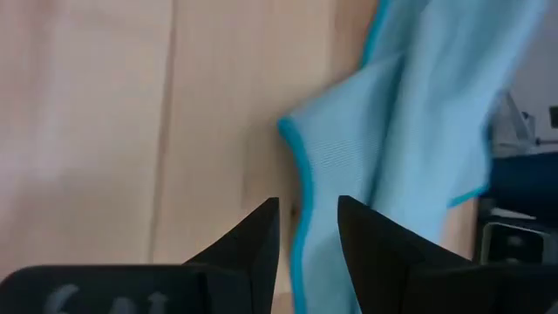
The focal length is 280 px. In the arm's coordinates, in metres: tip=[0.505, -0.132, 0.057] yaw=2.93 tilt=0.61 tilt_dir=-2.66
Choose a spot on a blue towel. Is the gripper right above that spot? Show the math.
Blue towel: pixel (384, 138)
Where the gripper would land: (253, 196)
Offset right in the picture ≈ 0.090 m
Offset up in the picture ≈ 0.036 m
Picture right, in the arm's axes = (cos(yaw), sin(yaw)) = (cos(2.93), sin(2.93)) = (-0.978, 0.210)
Picture up, in the arm's axes = (-sin(yaw), cos(yaw)) = (-0.210, -0.978)
Move = offset right × picture right + offset up × picture up = 0.090 × (-0.978, 0.210) + 0.036 × (-0.210, -0.978) = (-0.096, -0.016) m
Goal = tip + move = (0.505, -0.132) + (-0.096, -0.016) = (0.409, -0.148) m
Length of the move = √((-0.096)² + (-0.016)²) = 0.097 m
Lined up (within 0.02 m)? 0.097 ≥ 0.02, so no
